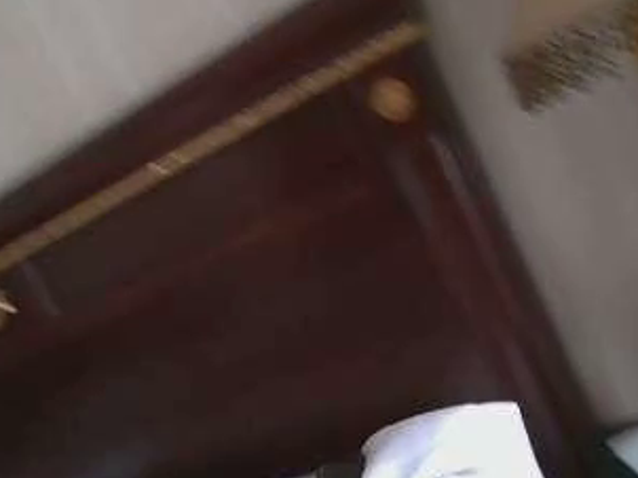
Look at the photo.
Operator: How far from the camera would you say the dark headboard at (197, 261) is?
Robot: Roughly 1.129 meters
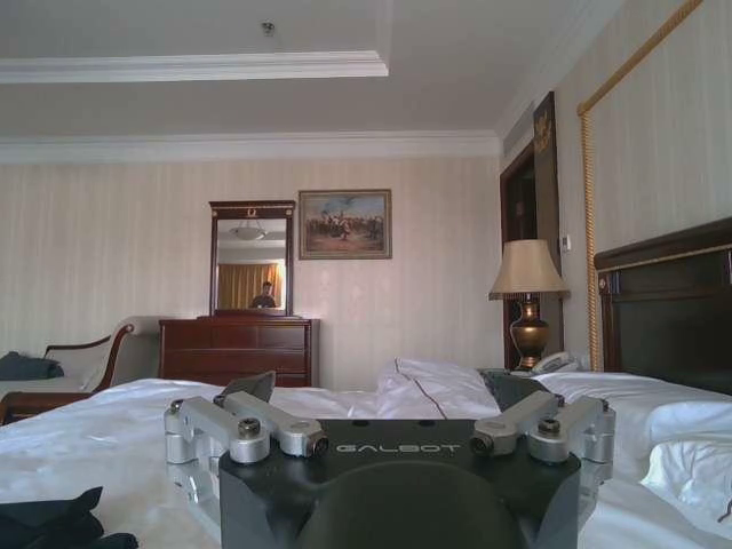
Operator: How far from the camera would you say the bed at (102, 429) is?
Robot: Roughly 1.096 meters
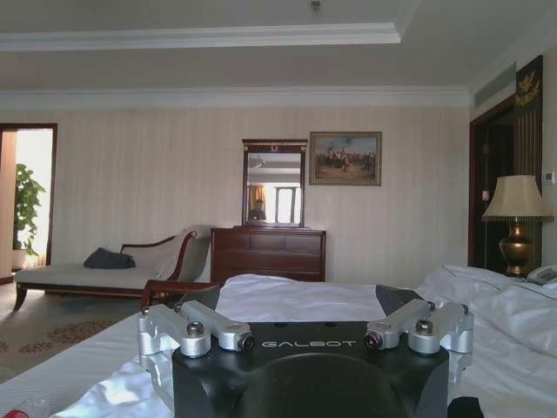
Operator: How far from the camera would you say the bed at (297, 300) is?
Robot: Roughly 1.325 meters
